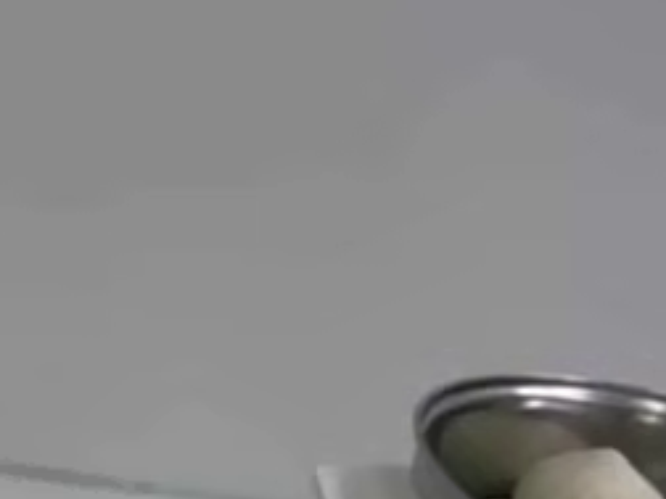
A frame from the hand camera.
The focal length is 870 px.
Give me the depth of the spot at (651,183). 75.2 centimetres.
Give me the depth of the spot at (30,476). 69.3 centimetres.
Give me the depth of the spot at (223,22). 65.7 centimetres.
